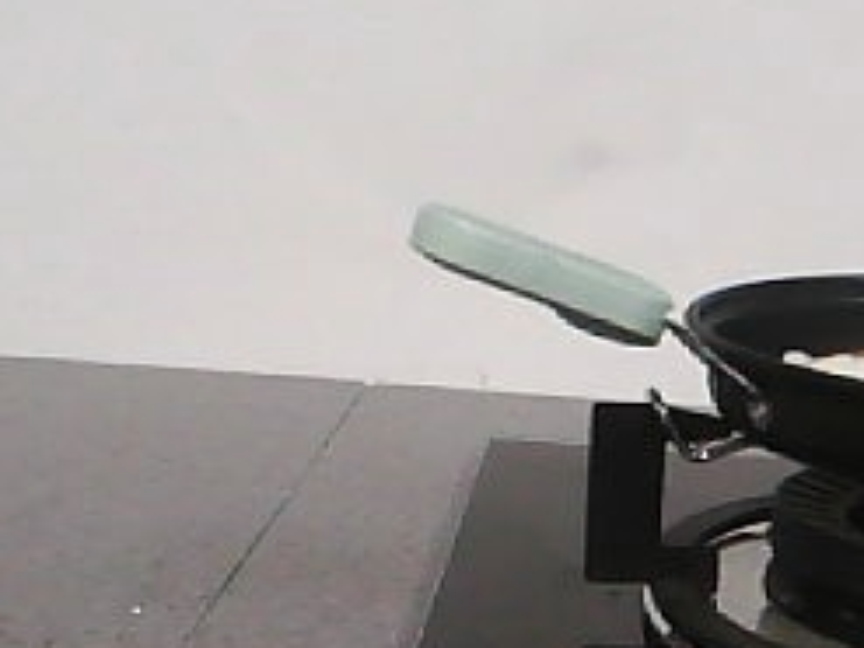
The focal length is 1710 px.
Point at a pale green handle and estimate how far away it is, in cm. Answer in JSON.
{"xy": [543, 271], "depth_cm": 39.8}
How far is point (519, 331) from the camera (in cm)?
73.6
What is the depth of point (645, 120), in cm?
70.8
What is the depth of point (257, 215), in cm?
71.9
